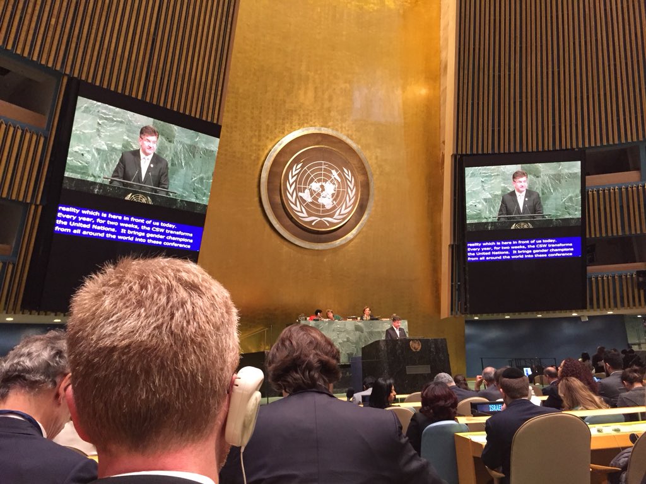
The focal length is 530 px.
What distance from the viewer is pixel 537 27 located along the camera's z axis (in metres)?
12.1

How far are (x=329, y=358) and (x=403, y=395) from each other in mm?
5653

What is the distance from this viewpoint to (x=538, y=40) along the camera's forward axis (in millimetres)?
12086

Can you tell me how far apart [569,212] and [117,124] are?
350 inches

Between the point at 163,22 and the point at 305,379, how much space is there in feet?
30.8

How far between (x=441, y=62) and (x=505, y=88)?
1695 millimetres

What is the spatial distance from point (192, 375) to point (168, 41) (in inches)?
398

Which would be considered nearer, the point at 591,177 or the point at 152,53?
the point at 152,53

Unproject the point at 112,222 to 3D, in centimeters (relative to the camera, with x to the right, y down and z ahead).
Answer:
(-331, -31, 837)

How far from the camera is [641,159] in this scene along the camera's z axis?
1187cm

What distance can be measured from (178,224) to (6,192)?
2.56 metres

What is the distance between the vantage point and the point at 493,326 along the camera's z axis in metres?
14.1

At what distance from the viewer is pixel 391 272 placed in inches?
477

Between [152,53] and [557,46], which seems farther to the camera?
[557,46]

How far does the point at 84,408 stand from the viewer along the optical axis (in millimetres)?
702

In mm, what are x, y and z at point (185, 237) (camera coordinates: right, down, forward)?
(-2380, -71, 9180)

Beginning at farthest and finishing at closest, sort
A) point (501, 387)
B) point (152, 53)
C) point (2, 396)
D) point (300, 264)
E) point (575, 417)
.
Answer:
point (300, 264) > point (152, 53) > point (501, 387) > point (575, 417) > point (2, 396)

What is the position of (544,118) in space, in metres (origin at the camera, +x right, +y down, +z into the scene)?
(4.91, -2.74, 11.81)

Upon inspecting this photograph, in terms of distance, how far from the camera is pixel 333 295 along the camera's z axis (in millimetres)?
11492

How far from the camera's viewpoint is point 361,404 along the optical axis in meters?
5.15

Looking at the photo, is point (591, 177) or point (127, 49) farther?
point (591, 177)

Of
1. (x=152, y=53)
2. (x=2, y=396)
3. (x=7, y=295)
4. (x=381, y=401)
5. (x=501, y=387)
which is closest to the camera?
(x=2, y=396)

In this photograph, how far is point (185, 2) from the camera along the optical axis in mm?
9938
